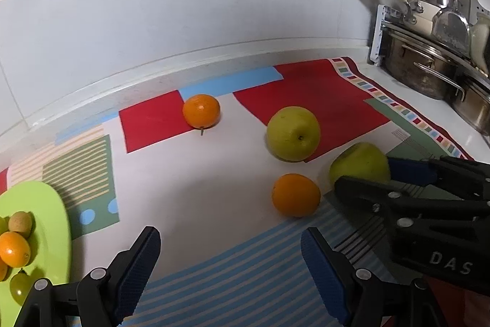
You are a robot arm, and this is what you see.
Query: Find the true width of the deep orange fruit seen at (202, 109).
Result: I'd estimate 4 centimetres.
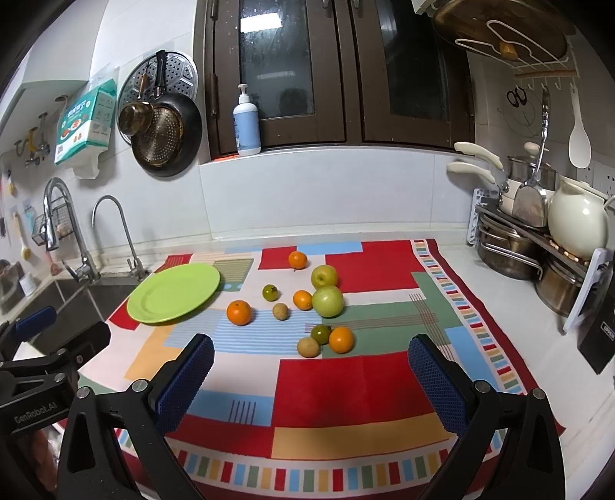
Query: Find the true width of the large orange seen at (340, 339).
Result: I'd estimate 3 centimetres.
